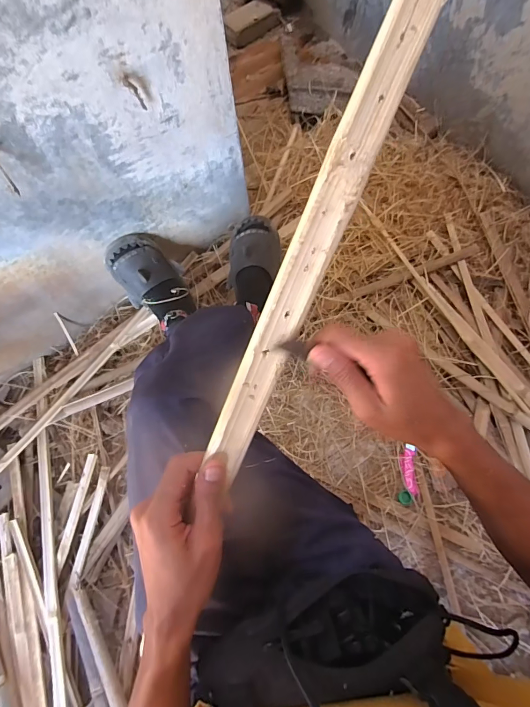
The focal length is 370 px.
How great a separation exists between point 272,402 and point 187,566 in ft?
2.14

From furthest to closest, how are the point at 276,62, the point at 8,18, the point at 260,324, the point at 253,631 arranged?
the point at 276,62
the point at 8,18
the point at 253,631
the point at 260,324

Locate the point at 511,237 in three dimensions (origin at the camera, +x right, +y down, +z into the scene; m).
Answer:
(0.682, -0.322, 1.036)

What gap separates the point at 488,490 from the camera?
339 millimetres

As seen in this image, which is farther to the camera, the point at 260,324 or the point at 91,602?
the point at 91,602

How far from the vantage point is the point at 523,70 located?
916 millimetres

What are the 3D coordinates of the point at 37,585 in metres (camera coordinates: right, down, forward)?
(-0.507, 0.519, 0.836)

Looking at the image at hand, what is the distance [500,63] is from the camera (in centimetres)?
94.4

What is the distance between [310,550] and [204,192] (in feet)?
2.59

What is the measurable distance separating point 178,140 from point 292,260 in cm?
63.3

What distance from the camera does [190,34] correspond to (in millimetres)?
610

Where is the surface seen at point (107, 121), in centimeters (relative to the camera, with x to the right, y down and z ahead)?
(-27.1, -40.1, 64.8)

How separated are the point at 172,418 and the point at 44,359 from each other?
2.629 feet

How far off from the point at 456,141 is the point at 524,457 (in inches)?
36.65

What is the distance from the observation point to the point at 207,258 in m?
1.04

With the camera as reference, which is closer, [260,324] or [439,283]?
[260,324]

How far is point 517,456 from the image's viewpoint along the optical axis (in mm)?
853

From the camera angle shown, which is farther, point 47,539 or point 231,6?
point 231,6

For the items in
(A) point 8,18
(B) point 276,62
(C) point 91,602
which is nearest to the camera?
(A) point 8,18

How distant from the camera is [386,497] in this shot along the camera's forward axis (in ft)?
2.87

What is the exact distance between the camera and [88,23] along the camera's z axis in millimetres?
523

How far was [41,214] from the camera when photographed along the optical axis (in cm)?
72.1

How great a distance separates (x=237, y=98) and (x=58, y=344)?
3.429 feet
